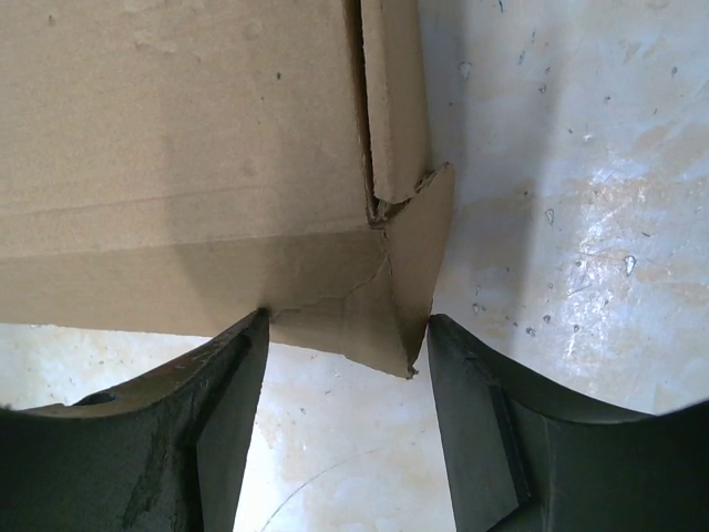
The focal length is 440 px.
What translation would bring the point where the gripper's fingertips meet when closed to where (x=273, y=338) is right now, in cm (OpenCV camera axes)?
(-2.5, 0.4, 0.2)

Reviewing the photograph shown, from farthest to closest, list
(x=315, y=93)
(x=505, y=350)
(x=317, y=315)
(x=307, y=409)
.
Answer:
1. (x=307, y=409)
2. (x=505, y=350)
3. (x=317, y=315)
4. (x=315, y=93)

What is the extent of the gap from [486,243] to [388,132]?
70 mm

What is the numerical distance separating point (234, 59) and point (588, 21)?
0.107 m

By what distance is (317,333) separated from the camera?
0.141 metres

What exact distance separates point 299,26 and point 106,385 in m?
0.218

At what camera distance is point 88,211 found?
138 millimetres

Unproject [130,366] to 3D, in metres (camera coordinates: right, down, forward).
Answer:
(-0.118, 0.051, 0.226)

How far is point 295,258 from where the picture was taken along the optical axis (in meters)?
0.125

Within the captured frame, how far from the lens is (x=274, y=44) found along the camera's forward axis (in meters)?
0.103

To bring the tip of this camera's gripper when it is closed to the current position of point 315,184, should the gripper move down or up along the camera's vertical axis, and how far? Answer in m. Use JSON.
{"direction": "up", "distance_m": 0.042}

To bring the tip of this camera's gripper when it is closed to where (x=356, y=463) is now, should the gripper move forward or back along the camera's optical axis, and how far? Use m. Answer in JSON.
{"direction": "forward", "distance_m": 0.048}

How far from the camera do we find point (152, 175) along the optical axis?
0.126 m

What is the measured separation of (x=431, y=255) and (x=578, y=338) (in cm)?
6.6

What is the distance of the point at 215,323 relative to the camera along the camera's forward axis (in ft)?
0.515

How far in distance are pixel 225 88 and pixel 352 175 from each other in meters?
0.040

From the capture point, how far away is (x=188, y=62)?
0.112 meters

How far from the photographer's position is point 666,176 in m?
0.134

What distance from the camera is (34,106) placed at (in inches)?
5.24

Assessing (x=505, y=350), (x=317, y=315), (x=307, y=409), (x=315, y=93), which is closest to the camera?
(x=315, y=93)

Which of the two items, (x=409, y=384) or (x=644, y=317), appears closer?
(x=644, y=317)

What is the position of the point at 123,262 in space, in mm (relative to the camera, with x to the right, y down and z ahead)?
(-78, -3, 145)

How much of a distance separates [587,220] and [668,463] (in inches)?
4.62

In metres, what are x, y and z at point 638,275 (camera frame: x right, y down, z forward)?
(0.095, 0.002, 0.143)

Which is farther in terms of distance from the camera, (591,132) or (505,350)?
(505,350)

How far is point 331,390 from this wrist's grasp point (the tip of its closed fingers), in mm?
54

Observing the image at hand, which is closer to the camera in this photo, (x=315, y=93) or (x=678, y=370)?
(x=315, y=93)
